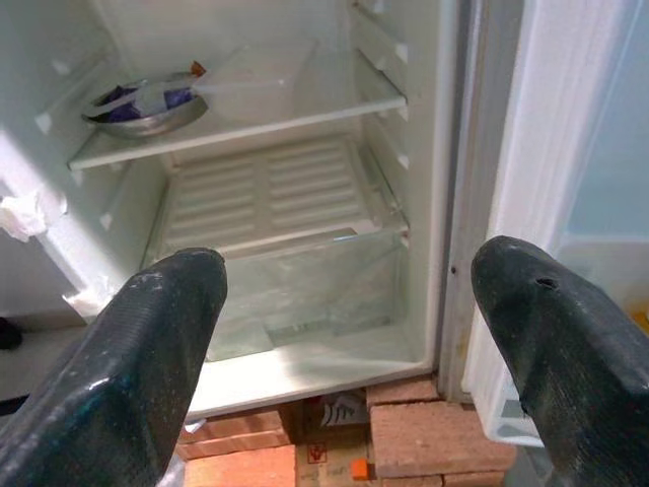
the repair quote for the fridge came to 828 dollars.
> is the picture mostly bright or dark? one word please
bright
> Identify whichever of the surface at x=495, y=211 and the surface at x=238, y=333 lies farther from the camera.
the surface at x=238, y=333
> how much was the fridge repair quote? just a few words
828 dollars
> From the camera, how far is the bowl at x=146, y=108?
around 463 millimeters
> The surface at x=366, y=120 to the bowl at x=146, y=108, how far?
around 330 millimeters
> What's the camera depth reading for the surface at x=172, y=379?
around 70 millimeters
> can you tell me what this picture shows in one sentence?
two dark gripper fingers are in front of an open, mostly empty white fridge with a metal bowl on a shelf and bricks underneath.
